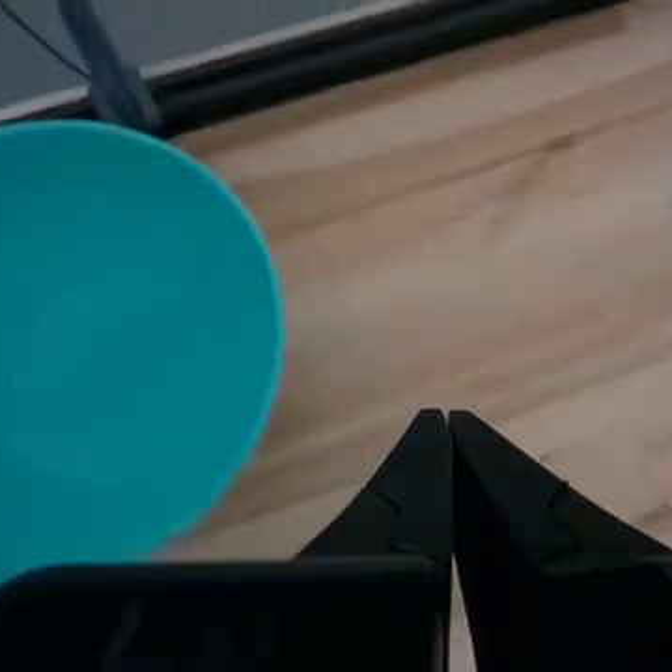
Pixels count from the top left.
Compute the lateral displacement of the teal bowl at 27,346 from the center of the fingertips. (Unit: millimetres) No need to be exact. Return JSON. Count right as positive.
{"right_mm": -156}

